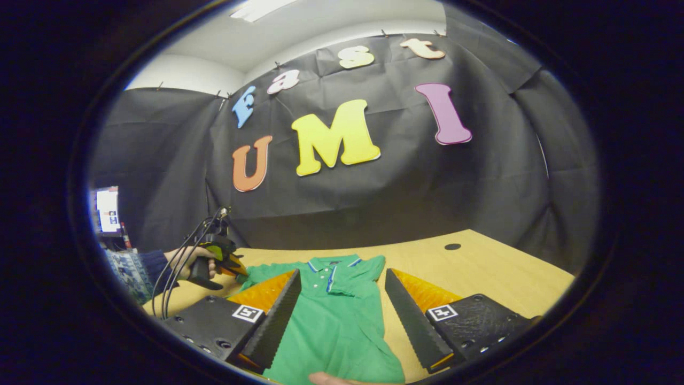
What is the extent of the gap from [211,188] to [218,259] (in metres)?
0.826

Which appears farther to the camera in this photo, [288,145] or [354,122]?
[288,145]

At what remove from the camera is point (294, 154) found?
2.348ft

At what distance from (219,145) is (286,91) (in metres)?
0.630

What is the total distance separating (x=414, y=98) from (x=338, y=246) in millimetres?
750

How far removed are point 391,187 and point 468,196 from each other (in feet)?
0.977

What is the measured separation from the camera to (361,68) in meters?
0.630

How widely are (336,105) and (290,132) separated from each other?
0.846 ft

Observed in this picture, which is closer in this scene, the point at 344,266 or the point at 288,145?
the point at 344,266

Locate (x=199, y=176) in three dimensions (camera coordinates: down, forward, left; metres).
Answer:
(-0.159, 0.843, 0.982)

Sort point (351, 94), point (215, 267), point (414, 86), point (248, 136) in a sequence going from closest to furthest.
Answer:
point (215, 267) < point (414, 86) < point (351, 94) < point (248, 136)

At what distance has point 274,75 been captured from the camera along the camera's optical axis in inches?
33.21

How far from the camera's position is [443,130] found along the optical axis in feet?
1.579

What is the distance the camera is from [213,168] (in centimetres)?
88.4

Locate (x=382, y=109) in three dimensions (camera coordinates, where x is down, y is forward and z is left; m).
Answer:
(-0.394, 0.582, -0.155)

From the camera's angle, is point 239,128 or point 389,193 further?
point 239,128

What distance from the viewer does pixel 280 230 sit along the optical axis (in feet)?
2.350

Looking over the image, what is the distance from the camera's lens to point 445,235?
0.546m

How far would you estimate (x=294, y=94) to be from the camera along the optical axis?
75.2 cm

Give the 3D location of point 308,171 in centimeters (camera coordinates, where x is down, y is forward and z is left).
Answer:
(-11.7, 68.1, 14.4)

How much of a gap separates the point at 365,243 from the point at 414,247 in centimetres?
19.4

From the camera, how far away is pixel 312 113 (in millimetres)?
699

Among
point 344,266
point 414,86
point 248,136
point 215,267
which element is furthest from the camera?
point 248,136
